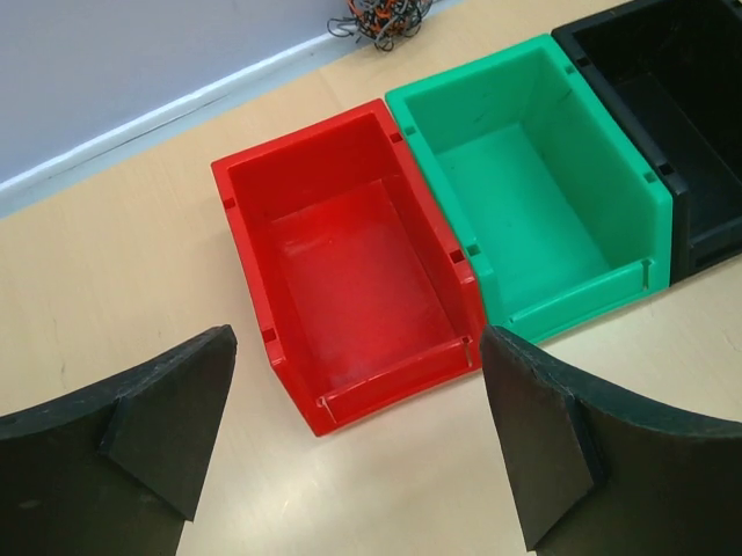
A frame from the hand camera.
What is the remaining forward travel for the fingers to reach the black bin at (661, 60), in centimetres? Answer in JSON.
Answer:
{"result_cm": 27.8}
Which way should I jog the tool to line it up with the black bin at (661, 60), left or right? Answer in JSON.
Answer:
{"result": "right"}
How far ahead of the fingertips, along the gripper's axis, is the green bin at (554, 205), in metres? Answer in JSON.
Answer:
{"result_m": 0.178}
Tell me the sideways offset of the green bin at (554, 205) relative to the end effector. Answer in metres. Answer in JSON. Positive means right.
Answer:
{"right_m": 0.142}
